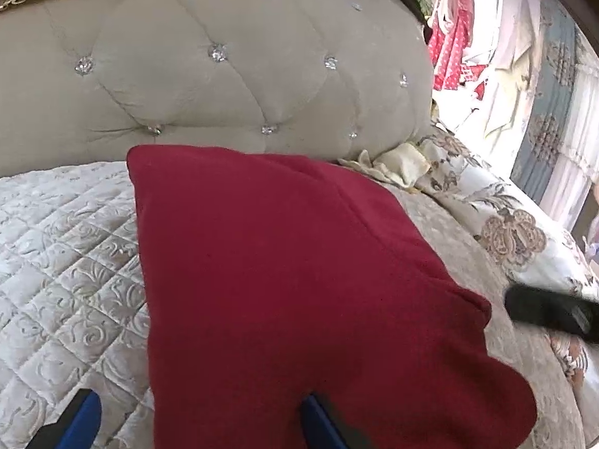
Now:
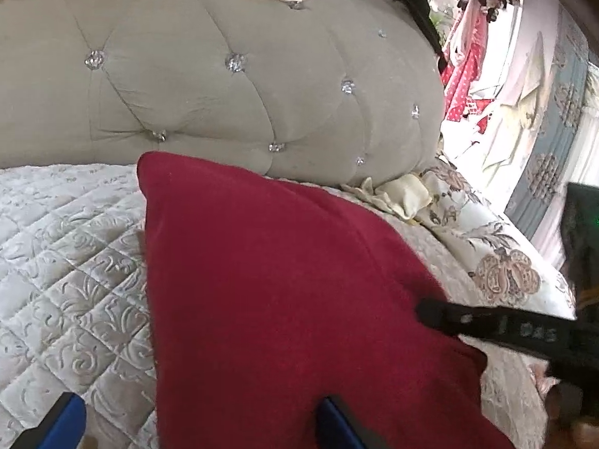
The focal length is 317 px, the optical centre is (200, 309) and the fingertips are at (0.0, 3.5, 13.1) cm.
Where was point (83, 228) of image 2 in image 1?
[89, 221]
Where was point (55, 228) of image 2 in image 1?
[62, 223]
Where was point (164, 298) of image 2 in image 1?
[155, 280]
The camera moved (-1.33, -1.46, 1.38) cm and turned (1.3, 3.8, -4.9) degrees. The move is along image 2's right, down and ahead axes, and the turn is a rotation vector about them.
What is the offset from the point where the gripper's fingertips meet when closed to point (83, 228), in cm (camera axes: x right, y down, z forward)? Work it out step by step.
In image 1: (89, 221)
Lens distortion: too large to triangulate
Depth ~ 23.1 cm
Right of the camera ~ -9.1 cm
Down from the camera ~ -6.3 cm
Offset = (right, down, depth) - fingertips = (-9.1, -6.3, 23.1) - (0.0, 3.5, 13.1) = (-9.1, -9.8, 10.0) cm
Is that point where the fingertips would close? no
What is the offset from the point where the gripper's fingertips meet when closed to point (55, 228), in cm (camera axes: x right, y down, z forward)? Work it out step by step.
In image 1: (62, 223)
Lens distortion: too large to triangulate
Depth ~ 22.5 cm
Right of the camera ~ -11.4 cm
Down from the camera ~ -6.3 cm
Offset = (right, down, depth) - fingertips = (-11.4, -6.3, 22.5) - (0.0, 3.5, 13.1) = (-11.4, -9.8, 9.4) cm
Is that point where the fingertips would close? no
